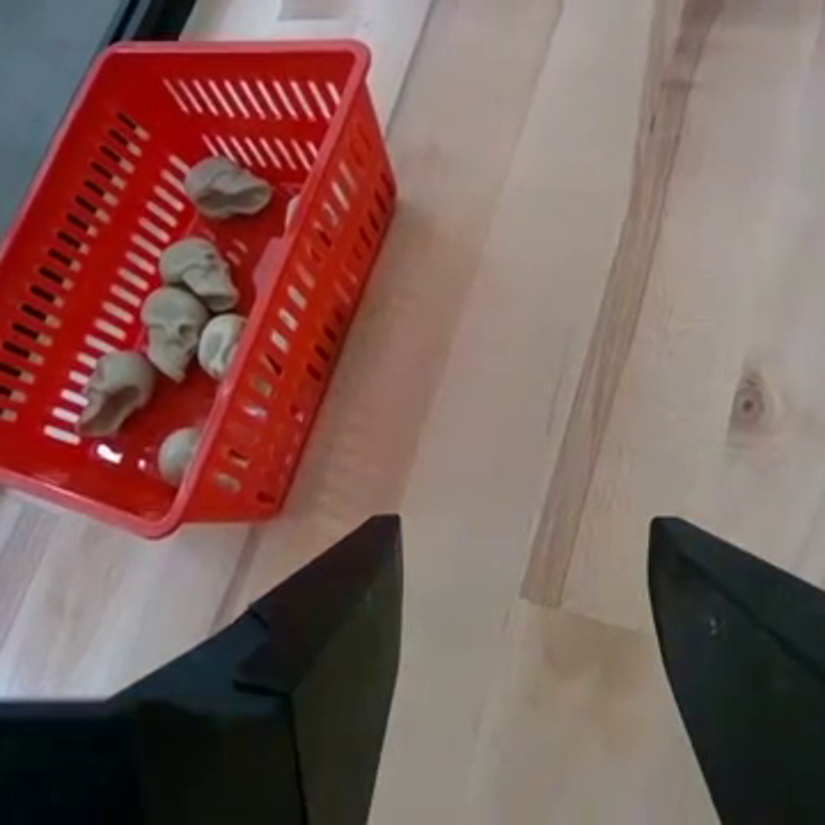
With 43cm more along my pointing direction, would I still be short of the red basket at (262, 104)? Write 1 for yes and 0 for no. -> 0
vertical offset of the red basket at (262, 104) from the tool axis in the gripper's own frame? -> up: 7.0cm
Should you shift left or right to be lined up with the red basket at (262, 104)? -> left
